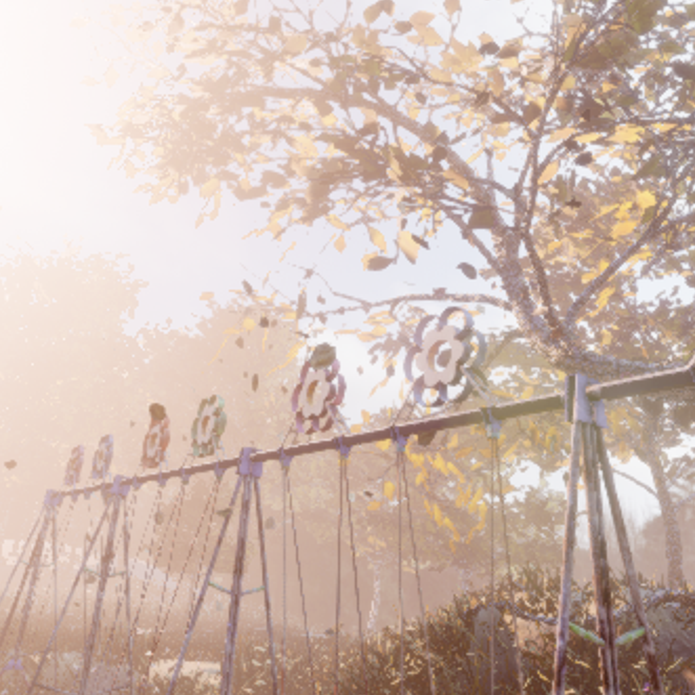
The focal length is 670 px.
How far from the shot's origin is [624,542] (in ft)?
19.9

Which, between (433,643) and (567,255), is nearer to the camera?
(433,643)

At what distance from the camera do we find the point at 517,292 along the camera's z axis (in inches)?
888

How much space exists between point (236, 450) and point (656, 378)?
54.4 m

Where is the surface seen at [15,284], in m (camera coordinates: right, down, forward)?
(-35.65, -7.01, 68.60)

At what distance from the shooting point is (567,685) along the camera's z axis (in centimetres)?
1347

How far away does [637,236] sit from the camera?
46.3 m

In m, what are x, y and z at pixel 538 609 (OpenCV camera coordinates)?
(4.59, 6.31, 17.83)

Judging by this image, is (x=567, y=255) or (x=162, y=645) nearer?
(x=162, y=645)

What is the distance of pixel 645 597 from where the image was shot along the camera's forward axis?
1640cm

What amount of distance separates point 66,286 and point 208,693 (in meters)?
54.8

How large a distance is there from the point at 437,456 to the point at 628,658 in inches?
659

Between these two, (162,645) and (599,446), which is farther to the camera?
(162,645)

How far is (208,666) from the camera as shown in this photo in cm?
2769

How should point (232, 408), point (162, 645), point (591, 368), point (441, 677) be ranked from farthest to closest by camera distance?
point (232, 408)
point (162, 645)
point (591, 368)
point (441, 677)

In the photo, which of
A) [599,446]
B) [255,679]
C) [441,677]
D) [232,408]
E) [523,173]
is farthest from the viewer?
[232,408]

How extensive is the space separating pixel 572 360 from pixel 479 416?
1352cm

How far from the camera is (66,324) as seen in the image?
240 feet

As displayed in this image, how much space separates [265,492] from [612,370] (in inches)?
2000

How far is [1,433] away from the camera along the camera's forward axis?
6420 cm

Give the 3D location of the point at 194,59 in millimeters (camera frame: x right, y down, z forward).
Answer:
(-5534, -10386, 22716)

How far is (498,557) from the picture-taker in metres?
51.2

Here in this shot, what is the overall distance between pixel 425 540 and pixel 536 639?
3632 cm
